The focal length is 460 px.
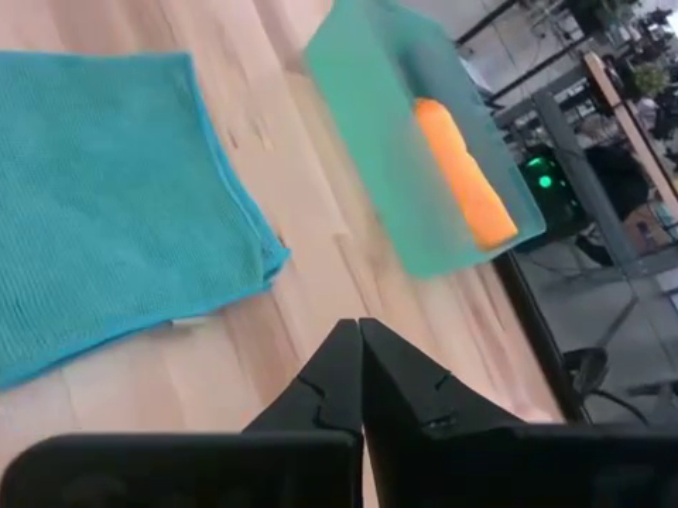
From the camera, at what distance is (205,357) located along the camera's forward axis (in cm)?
22.6

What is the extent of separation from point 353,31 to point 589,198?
7.961 ft

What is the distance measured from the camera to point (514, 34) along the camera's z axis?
11.018 ft

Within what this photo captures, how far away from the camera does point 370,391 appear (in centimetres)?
8.5

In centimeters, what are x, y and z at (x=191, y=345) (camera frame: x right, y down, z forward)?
(-7.4, 4.5, 22.4)

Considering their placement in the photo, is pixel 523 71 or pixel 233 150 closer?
pixel 233 150

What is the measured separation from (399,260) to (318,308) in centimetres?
11.5

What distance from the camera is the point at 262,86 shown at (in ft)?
1.149

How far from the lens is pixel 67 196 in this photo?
206 millimetres

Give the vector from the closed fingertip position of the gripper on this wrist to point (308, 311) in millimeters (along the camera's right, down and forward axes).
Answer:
(-23, 17, 181)

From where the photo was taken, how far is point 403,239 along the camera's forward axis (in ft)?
1.272

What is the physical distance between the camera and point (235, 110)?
0.318 m

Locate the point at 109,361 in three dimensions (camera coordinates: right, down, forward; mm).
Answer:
(-100, 47, 192)

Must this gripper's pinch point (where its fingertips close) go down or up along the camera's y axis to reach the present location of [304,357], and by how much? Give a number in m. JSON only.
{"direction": "down", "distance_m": 0.043}

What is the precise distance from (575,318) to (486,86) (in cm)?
183.0

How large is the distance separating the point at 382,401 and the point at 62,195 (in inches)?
7.58

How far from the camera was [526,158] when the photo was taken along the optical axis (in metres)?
2.531

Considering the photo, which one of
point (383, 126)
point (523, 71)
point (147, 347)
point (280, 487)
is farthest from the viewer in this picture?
point (523, 71)

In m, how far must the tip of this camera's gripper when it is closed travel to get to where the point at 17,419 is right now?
0.140

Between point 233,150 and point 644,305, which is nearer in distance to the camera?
point 233,150

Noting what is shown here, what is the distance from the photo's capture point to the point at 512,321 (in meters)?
0.500

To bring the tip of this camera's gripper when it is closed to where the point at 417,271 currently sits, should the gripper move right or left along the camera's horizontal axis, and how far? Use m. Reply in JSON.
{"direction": "right", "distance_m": 0.061}

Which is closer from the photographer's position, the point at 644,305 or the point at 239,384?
the point at 239,384

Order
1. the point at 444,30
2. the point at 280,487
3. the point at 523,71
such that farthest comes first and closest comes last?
the point at 523,71 → the point at 444,30 → the point at 280,487

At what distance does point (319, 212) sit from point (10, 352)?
217 mm

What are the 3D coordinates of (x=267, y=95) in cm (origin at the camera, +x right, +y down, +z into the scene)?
(-5.5, -12.2, 35.1)

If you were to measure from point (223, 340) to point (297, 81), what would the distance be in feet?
0.806
